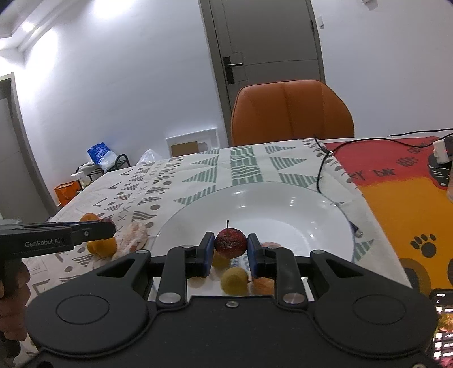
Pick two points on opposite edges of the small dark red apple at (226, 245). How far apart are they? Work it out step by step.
Physical span ≈ 1.9 cm
Opposite edges: (219, 254), (240, 231)
Span in pixels = √((240 - 219)² + (254 - 231)²) = 31 px
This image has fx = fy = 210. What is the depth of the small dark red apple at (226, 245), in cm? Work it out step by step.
Depth = focal length · physical span / span in pixels = 210 · 1.9 / 31 = 12.9 cm
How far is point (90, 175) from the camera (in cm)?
191.2
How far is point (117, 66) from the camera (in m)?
1.47
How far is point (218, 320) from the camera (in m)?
0.05
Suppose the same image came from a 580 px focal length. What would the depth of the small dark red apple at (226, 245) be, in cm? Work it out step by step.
Depth = focal length · physical span / span in pixels = 580 · 1.9 / 31 = 35.5 cm
